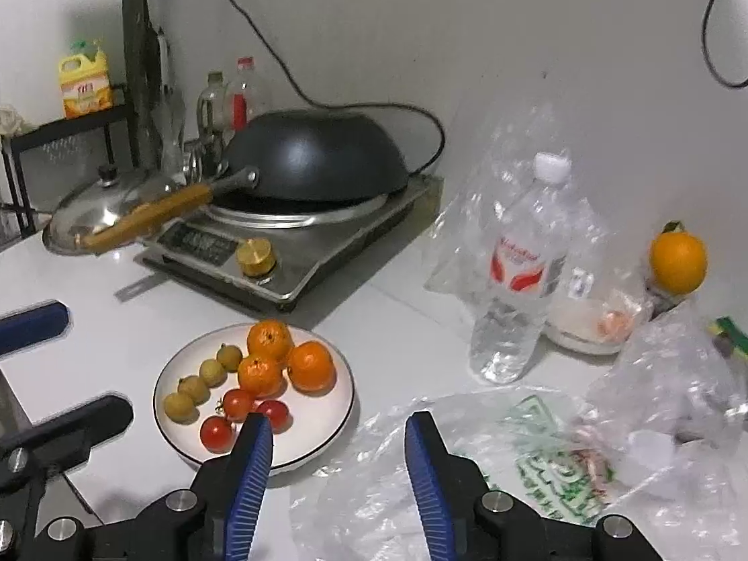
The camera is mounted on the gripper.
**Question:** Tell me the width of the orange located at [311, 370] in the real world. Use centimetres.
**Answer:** Best guess: 4.1cm.

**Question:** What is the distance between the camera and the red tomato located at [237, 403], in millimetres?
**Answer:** About 336mm.

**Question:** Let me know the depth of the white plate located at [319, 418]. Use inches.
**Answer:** Its depth is about 13.8in.

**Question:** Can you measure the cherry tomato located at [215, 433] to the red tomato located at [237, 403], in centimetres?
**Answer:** Straight line: 3.5cm.

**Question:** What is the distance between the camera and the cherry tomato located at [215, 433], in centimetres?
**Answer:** Its depth is about 31.1cm.

